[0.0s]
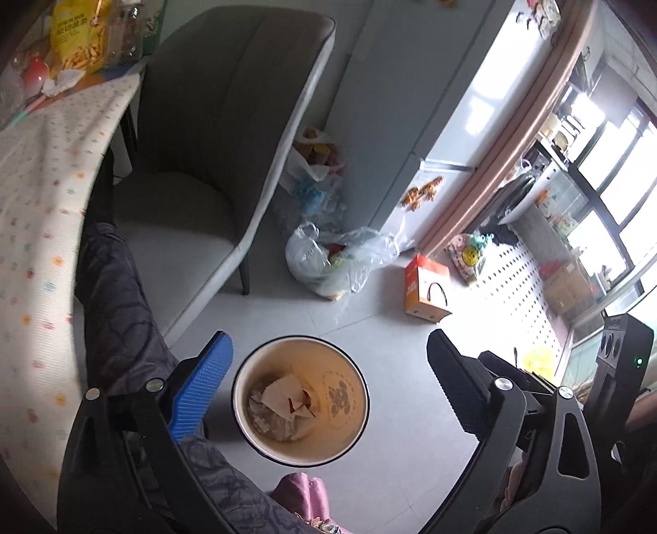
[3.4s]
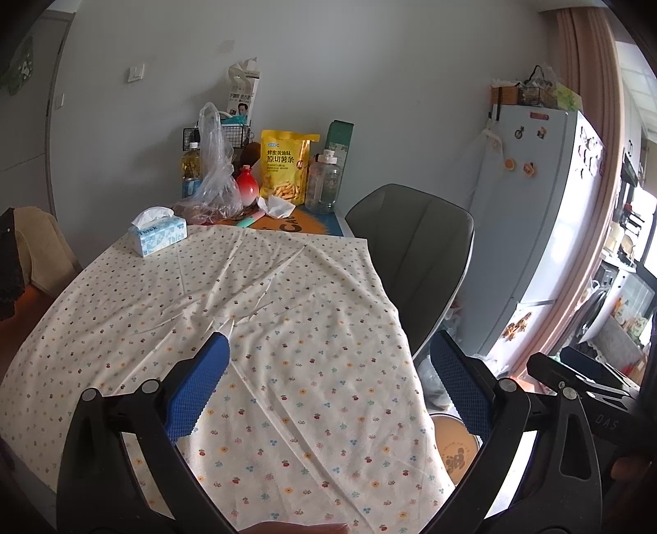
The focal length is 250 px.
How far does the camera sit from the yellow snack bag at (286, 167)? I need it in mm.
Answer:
842 millimetres
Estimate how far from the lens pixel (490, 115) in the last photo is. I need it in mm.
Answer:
922 millimetres
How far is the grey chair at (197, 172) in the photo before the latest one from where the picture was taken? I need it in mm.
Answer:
558 millimetres
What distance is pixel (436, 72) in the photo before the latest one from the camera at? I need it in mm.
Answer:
523 millimetres
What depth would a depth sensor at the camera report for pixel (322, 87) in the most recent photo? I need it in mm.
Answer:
888 millimetres
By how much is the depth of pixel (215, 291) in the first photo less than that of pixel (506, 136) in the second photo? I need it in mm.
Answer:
398 millimetres
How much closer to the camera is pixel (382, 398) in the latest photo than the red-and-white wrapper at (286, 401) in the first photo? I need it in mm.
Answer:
246 millimetres
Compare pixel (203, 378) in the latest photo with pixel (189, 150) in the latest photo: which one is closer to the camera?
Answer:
pixel (203, 378) in the latest photo
